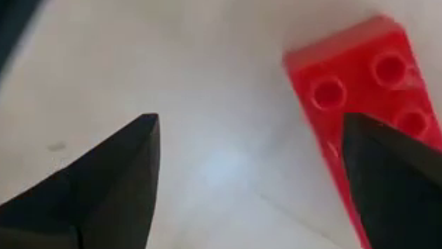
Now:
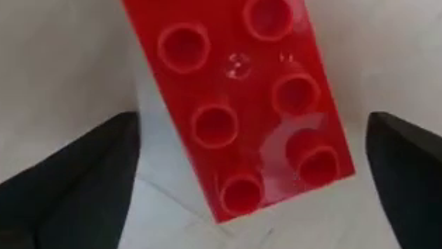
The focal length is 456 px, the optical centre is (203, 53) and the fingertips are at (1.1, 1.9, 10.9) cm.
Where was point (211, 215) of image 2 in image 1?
out of view
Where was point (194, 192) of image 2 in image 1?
[349, 236]
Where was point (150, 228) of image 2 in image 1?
out of view
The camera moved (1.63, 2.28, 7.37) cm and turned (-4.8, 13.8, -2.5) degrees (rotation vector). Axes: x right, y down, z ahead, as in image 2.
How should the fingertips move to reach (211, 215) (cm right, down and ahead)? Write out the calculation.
In image 1: out of view, so can't triangulate
Estimated depth ≈ 9.5 cm
Right of the camera = (x − centre x) × depth / focal length = (211 − 203) × 9.5 / 456 = 0.2 cm
Down from the camera = (y − centre y) × depth / focal length = (215 − 53) × 9.5 / 456 = 3.4 cm
Offset = (right, down, depth) − fingertips = (0.2, 3.4, 9.5) − (1.1, 1.9, 10.9) = (-0.9, 1.5, -1.4) cm
Would closing now pinch that exact spot? yes
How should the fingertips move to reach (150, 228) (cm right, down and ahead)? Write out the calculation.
In image 1: out of view, so can't triangulate
Estimated depth ≈ 9.3 cm
Right of the camera = (x − centre x) × depth / focal length = (150 − 203) × 9.3 / 456 = -1.1 cm
Down from the camera = (y − centre y) × depth / focal length = (228 − 53) × 9.3 / 456 = 3.6 cm
Offset = (right, down, depth) − fingertips = (-1.1, 3.6, 9.3) − (1.1, 1.9, 10.9) = (-2.2, 1.7, -1.6) cm
Would closing now pinch that exact spot? maybe
